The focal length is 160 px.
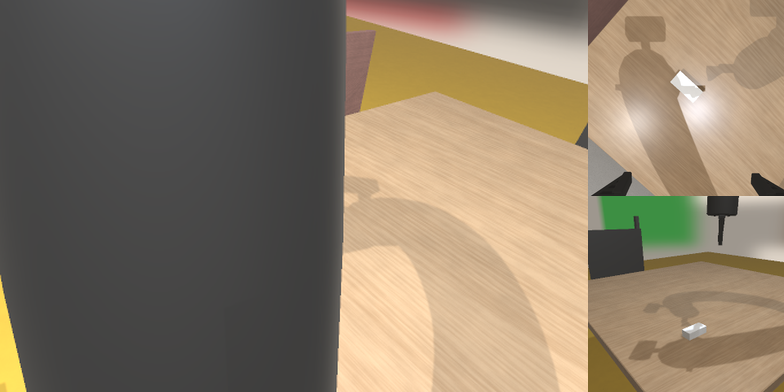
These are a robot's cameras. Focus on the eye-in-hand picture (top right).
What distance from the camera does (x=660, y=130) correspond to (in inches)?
15.58

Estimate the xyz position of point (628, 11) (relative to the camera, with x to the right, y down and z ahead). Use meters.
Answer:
(-0.127, -0.191, 0.371)

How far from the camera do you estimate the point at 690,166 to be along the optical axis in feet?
1.332

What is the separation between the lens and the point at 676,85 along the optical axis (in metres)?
0.366

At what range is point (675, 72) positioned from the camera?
1.264ft

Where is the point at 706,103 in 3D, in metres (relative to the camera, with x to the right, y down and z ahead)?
(0.050, 0.014, 0.394)

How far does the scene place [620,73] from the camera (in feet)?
1.250

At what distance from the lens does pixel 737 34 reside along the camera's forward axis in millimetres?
383

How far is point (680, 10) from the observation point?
0.374 meters

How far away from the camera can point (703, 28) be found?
1.244ft

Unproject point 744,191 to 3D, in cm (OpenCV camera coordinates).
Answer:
(14.9, 24.1, 41.7)

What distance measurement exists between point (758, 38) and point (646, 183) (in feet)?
1.448

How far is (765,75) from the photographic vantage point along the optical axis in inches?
15.48
